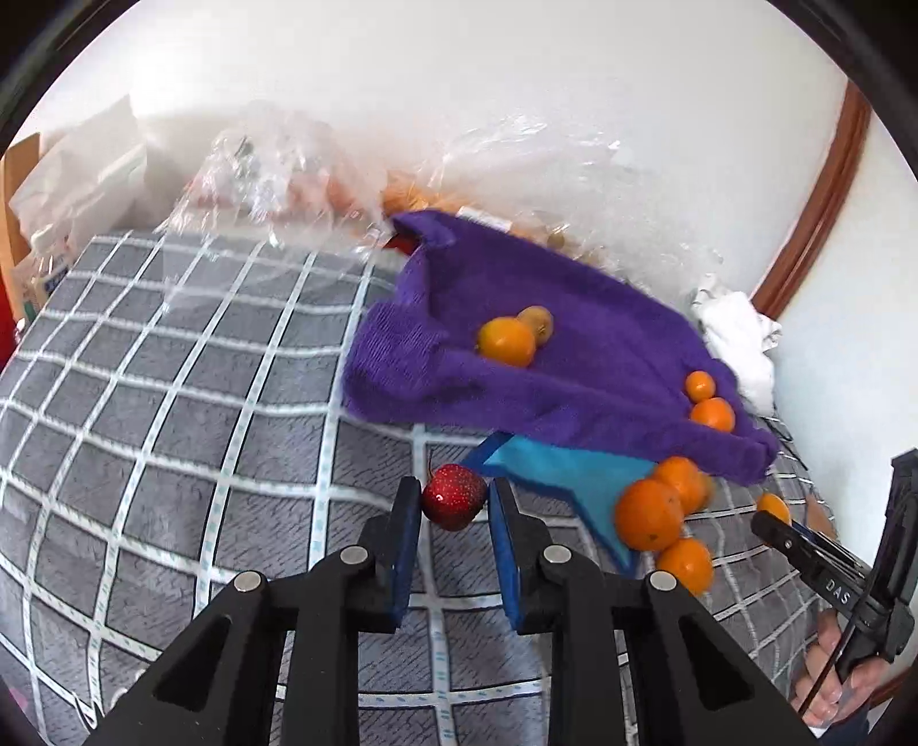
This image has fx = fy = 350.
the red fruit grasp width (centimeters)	1.9
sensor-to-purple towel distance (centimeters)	27.5
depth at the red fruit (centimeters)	11.1
